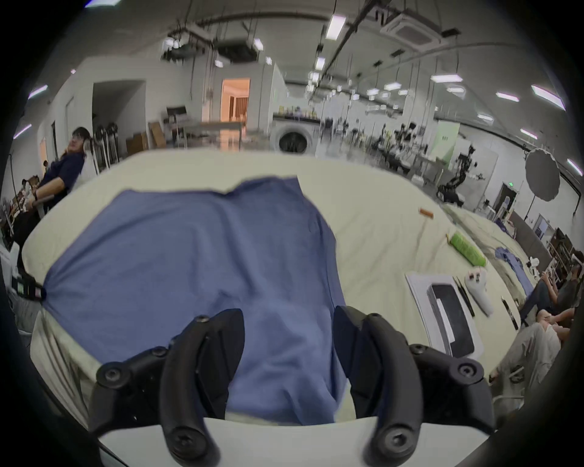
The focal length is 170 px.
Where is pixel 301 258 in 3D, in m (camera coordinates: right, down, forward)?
(0.017, 0.043, 0.303)

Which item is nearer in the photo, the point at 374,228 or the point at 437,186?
the point at 374,228

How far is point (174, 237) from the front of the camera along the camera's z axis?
30.0 cm

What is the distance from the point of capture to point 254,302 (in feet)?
0.742

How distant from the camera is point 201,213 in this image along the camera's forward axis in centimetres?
37.0

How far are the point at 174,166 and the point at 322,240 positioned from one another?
74.5 cm

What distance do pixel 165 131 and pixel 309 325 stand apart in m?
6.611

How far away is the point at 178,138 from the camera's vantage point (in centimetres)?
428.4

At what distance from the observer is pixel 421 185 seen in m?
3.374

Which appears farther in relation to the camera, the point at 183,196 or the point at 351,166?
the point at 351,166

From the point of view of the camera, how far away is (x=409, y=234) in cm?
41.1

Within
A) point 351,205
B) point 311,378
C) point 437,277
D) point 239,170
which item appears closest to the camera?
point 311,378

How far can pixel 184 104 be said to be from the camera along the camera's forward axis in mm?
4282

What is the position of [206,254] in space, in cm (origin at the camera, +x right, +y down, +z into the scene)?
(-15.3, 3.6, 28.3)

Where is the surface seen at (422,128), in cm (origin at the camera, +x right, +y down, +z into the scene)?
(494.7, -400.9, 446.9)

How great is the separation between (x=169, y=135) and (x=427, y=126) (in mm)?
9292

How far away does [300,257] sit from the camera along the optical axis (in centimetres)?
30.5

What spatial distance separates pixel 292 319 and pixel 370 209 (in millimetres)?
407

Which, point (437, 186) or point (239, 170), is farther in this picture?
point (437, 186)

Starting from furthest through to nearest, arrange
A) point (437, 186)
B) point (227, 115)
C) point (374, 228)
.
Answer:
point (227, 115)
point (437, 186)
point (374, 228)

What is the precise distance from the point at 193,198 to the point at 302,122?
182.0 cm

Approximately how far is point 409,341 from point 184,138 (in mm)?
2605

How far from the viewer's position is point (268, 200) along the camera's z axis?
437 mm
